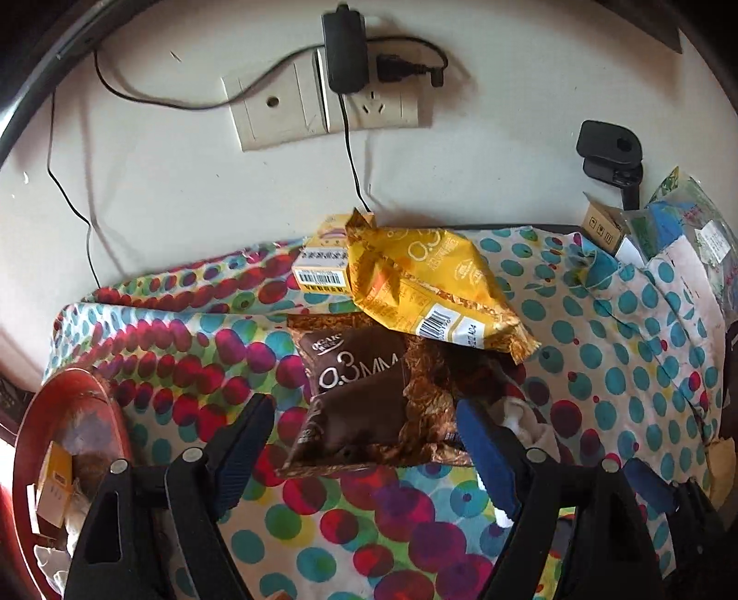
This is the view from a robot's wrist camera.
<question>camera to the yellow snack packet at pixel [428, 282] distance pls
Tell me briefly.</question>
<answer>0.151 meters, roughly.</answer>
<question>In this picture, how far from the camera is the double socket plate at pixel [323, 99]? Tell me briefly.</question>
<answer>Approximately 0.189 meters.</answer>
<question>Tell me the depth offset from the brown snack packet at pixel [360, 392] to the plain white wall at pixel [185, 176]. Tell me briefly.</question>
<answer>Looks like 0.104 meters.</answer>
<question>Can you tell if point [204, 333] is closer to the camera than point [454, 385]?</question>
<answer>no</answer>
<question>Let me know the depth of the small yellow box at pixel [323, 268]. Tell me briefly.</question>
<answer>Maybe 0.220 meters.</answer>
<question>What's the depth to point [268, 195]? Tell me briefly.</question>
<answer>Somewhere near 0.264 meters.</answer>
<question>From where this photo was taken, how far away is point [491, 302]? Tell me briefly.</question>
<answer>Approximately 0.111 meters.</answer>
